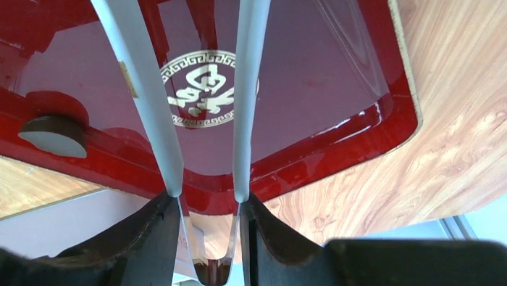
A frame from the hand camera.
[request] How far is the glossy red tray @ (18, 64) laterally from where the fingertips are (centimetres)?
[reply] left 7.4 centimetres
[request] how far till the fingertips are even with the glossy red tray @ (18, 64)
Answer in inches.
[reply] 0.9 inches
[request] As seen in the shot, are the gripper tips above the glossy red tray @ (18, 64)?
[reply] no
